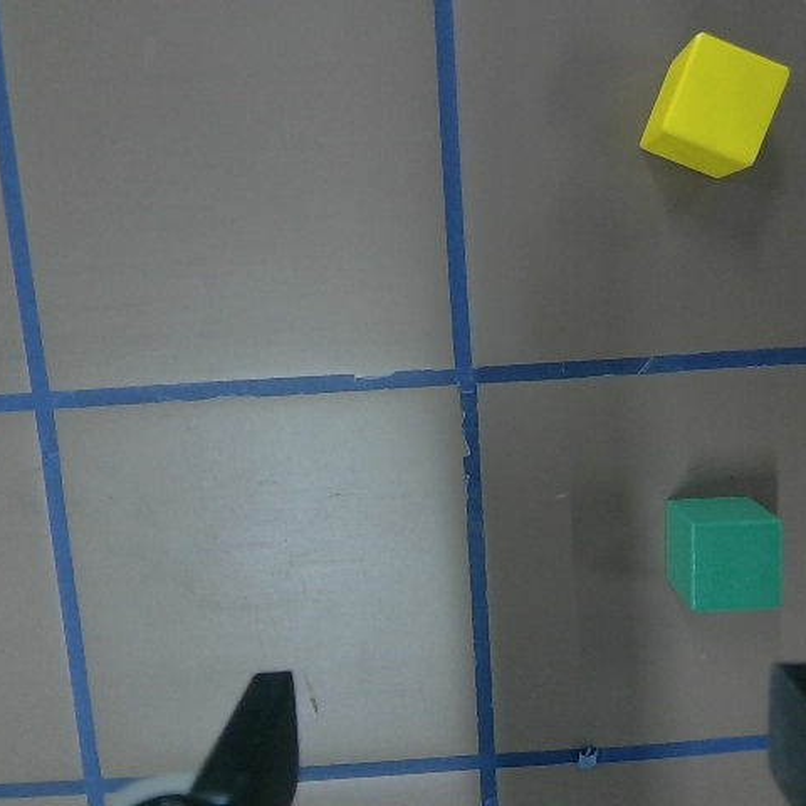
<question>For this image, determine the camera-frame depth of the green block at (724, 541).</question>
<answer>410 mm.</answer>
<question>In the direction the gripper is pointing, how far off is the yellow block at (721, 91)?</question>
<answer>242 mm.</answer>
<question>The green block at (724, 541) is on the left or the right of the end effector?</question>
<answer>Right.</answer>
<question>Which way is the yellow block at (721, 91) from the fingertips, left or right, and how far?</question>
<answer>Right by 110 mm.</answer>
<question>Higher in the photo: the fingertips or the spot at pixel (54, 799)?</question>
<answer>The fingertips.</answer>
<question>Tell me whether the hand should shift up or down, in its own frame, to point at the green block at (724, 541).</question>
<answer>Down.</answer>
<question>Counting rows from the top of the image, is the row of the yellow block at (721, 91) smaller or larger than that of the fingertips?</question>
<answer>Smaller.</answer>
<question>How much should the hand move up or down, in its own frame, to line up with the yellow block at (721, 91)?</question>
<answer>Up by 185 mm.</answer>
